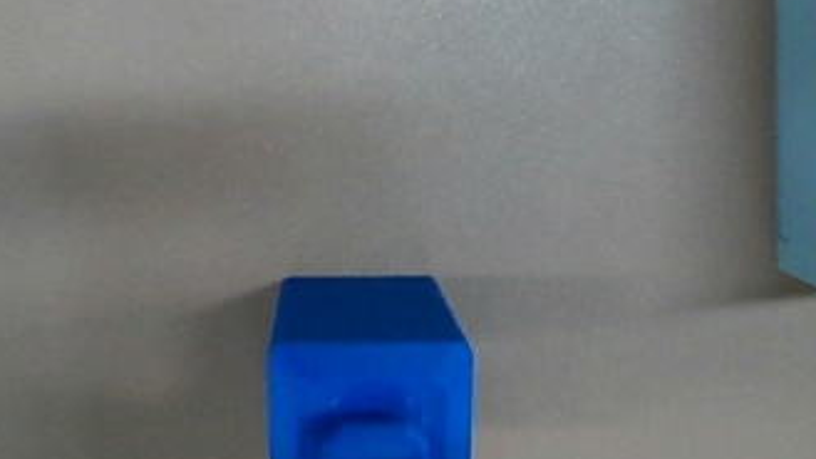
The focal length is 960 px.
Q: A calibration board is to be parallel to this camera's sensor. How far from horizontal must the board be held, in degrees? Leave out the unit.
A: 12
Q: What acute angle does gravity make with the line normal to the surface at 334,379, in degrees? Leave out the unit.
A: 12
